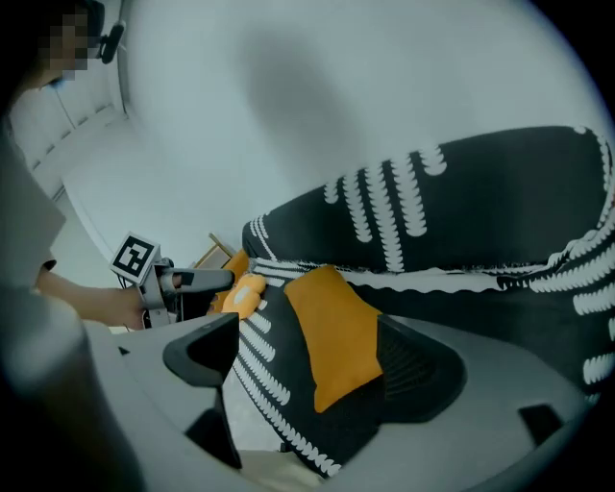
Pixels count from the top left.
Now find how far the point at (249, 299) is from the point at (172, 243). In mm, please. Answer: The real-world distance between the point at (172, 243) and the point at (249, 299) is approximately 1253 mm.
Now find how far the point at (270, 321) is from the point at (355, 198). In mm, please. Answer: The real-world distance between the point at (355, 198) and the point at (270, 321) is approximately 511 mm.
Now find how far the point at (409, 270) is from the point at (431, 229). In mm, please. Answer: The real-world distance between the point at (431, 229) and the point at (409, 270) is approximately 127 mm.
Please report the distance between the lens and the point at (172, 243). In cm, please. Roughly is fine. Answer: The distance from the camera to the point at (172, 243) is 119 cm.
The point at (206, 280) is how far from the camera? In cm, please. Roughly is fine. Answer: The distance between the lens and the point at (206, 280) is 18 cm.
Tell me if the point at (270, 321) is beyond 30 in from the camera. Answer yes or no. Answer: no
